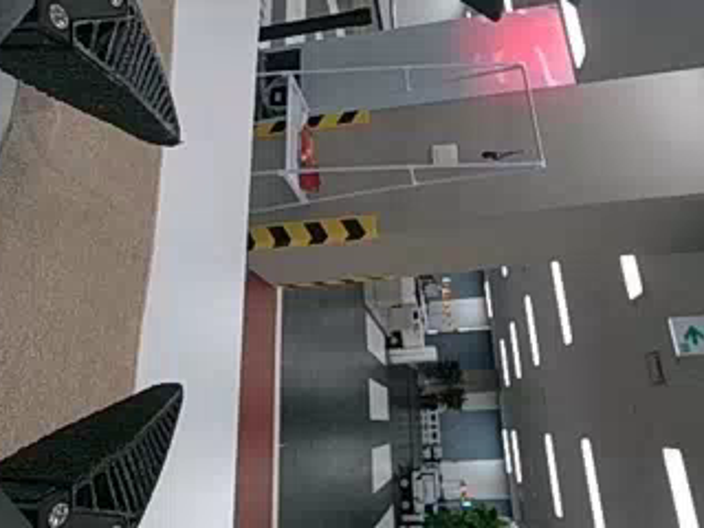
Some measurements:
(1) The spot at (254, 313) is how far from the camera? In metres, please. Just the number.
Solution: 2.857
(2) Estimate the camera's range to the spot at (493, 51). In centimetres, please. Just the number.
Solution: 253.1
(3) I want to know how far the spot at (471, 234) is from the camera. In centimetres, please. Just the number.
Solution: 237.7
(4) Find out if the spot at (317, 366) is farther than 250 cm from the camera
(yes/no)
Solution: Yes.
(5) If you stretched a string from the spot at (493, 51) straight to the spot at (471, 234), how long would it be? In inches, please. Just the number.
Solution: 40.2
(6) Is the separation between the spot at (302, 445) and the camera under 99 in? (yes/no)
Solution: No.
